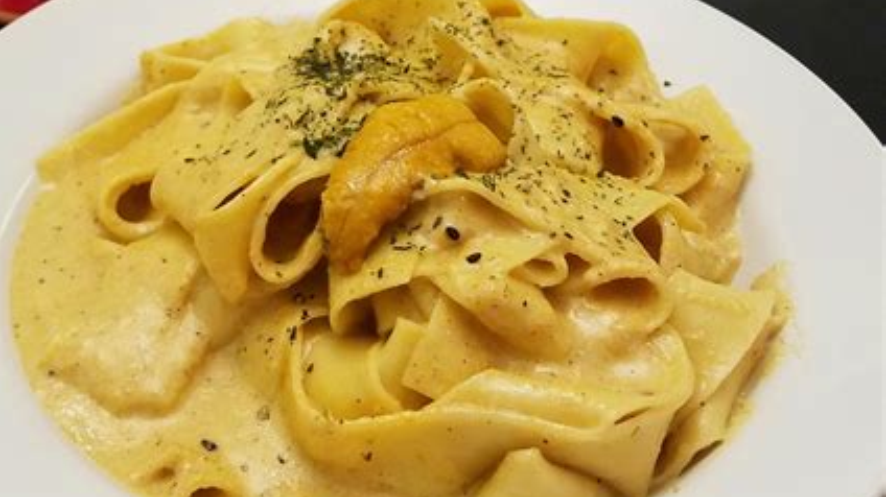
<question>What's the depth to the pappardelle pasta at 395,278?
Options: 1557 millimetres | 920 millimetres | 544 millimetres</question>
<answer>544 millimetres</answer>
